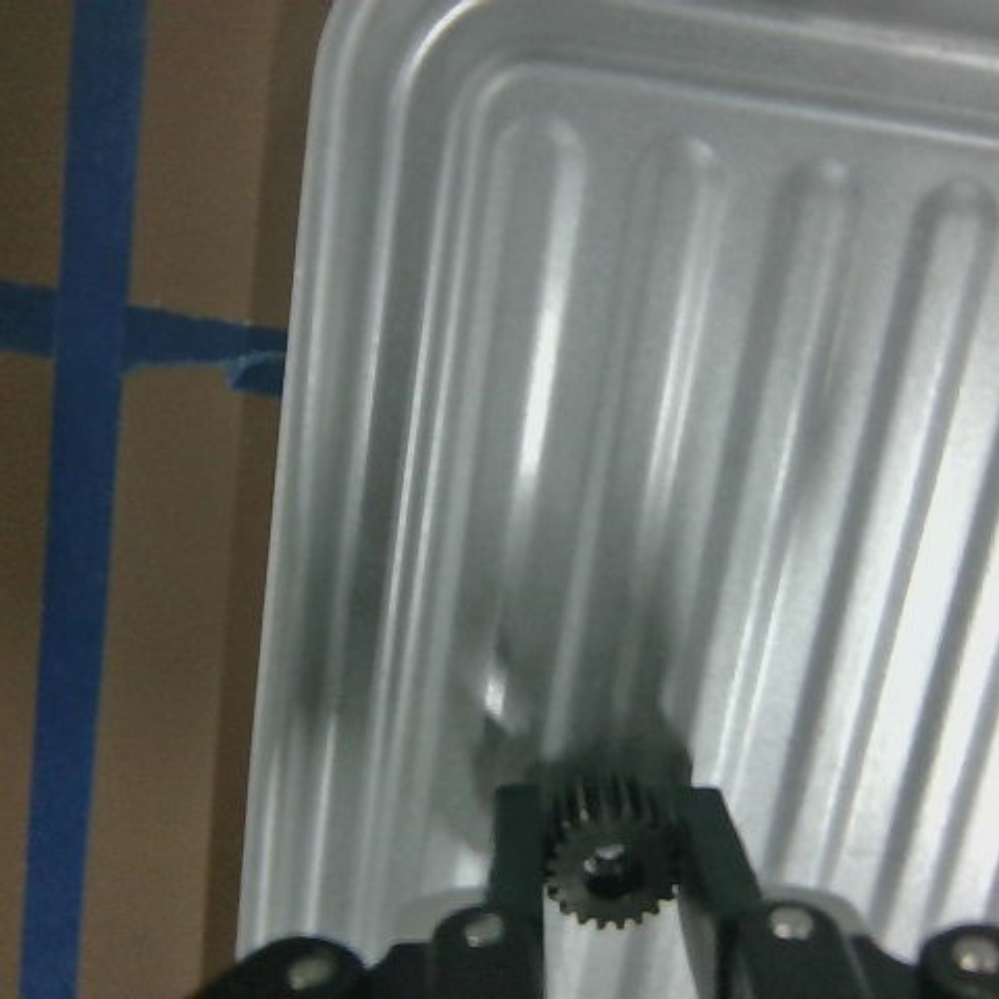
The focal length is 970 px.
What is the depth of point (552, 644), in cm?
15.4
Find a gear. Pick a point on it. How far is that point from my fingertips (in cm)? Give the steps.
Where the fingertips would meet: at (608, 848), depth ≈ 16.0 cm
Gear: at (612, 848), depth ≈ 14.2 cm
Ahead = object depth − fingertip depth = 14.2 − 16.0 = -1.8 cm
Right of the fingertips ≈ -0.1 cm
Down from the fingertips ≈ -0.6 cm
Total distance = √(ahead² + right² + down²) = √((-1.8)² + (-0.1)² + (-0.6)²) = 1.9 cm
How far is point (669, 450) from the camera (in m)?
0.147
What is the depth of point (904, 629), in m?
0.155
